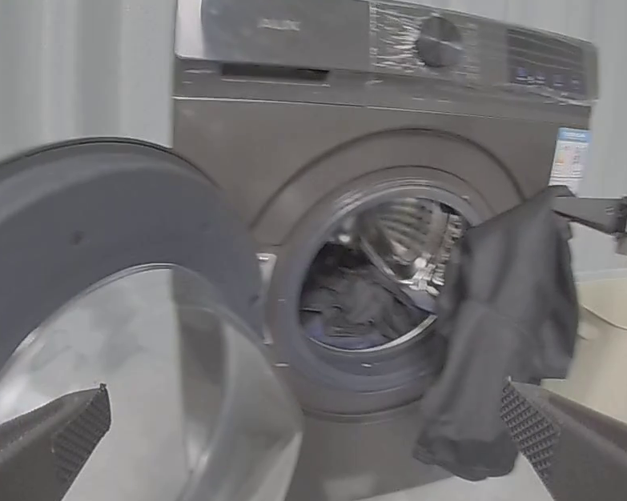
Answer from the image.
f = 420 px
- distance from the point at (314, 406) to the point at (310, 289), in m?
= 0.217
- Estimate how far from the lens the point at (70, 126) is. Use m.
= 0.801
- Which object lies further away from the lens, the point at (533, 265) or the point at (46, 36)?
= point at (46, 36)
- Based on this photo, what's the distance between the point at (78, 379) and the point at (70, 126), in m?
= 0.776
- How far would I have to move to get from the point at (533, 265) to the point at (46, 36) in a straight line, in m?
= 0.970
- Range to the point at (227, 209), in m?
= 0.366
- please estimate depth for the point at (78, 379)
Use m.
= 0.227
